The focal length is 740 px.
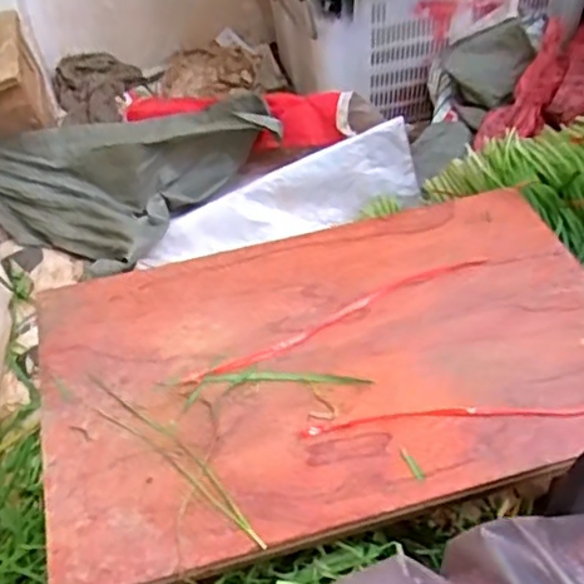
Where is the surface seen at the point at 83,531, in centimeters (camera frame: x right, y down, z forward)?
(-17.7, 20.4, 62.0)

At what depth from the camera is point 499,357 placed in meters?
0.728

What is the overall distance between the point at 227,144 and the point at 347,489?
3.210ft

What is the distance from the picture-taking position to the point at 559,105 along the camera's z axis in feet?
4.661

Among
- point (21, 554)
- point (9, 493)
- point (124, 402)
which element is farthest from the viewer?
point (9, 493)

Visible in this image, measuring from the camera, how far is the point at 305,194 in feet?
4.684

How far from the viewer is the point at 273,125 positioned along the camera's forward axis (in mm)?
1419

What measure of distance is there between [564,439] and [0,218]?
4.016 feet

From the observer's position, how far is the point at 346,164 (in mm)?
1404

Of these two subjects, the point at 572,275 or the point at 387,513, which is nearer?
the point at 387,513

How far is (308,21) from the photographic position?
1.526 metres

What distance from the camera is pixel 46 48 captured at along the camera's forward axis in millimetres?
1944

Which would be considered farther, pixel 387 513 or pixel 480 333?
pixel 480 333

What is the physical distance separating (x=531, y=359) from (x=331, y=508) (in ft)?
0.843

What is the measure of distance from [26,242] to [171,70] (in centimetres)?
69.4

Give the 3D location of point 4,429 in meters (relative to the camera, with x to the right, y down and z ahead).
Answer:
(-0.462, 0.221, 1.182)

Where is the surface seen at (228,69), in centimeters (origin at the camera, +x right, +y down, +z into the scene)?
(-15.9, -56.0, 188.5)

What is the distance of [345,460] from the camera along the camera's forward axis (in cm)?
65.3

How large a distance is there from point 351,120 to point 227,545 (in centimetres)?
105.5

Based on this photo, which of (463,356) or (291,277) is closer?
(463,356)

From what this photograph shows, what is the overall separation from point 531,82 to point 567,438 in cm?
102.5

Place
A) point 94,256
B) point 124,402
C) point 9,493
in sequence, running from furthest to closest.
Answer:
point 94,256, point 9,493, point 124,402

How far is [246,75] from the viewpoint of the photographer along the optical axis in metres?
1.881
